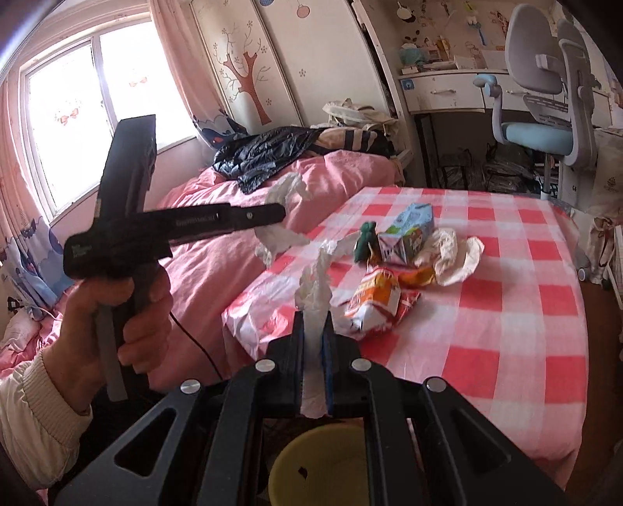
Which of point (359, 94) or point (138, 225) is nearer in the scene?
point (138, 225)

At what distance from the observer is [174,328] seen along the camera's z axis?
329 mm

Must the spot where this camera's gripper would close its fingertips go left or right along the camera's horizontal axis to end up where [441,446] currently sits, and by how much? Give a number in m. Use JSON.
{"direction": "right", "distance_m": 0.033}

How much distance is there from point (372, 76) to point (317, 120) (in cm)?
45.9

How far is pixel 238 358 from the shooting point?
37.1 centimetres

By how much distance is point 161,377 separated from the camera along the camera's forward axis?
28.7 cm

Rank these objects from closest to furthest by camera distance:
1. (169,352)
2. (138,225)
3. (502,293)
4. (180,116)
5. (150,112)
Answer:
(138,225) < (502,293) < (169,352) < (150,112) < (180,116)

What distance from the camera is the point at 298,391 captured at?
7.1cm

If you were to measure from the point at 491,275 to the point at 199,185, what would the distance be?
1.366 meters

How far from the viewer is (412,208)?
0.370 metres

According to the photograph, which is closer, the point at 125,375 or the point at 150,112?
the point at 125,375

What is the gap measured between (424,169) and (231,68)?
1530mm

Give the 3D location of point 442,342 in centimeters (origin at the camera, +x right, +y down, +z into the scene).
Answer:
(13.4, 8.2, 20.8)

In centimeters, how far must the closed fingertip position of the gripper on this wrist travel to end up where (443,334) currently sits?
16.7

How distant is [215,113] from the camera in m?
1.292

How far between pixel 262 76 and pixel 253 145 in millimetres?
600

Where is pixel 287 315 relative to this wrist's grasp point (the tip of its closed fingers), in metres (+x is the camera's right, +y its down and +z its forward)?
(-0.033, 0.035, 0.185)

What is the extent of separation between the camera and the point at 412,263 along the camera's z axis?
1.024ft

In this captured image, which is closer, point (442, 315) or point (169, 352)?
point (442, 315)

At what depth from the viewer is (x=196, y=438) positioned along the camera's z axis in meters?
0.050

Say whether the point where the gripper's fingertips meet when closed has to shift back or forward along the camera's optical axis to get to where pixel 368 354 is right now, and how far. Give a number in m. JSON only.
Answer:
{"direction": "forward", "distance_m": 0.100}

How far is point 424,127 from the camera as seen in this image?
1.206 meters

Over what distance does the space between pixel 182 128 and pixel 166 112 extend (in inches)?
7.26

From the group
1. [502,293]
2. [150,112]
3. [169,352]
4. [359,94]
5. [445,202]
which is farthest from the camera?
[150,112]

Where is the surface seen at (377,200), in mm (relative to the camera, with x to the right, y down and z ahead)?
(156, -145, 539)

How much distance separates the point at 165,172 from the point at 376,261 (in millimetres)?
1550

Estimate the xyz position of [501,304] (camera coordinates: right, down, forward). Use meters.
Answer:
(0.219, 0.049, 0.209)
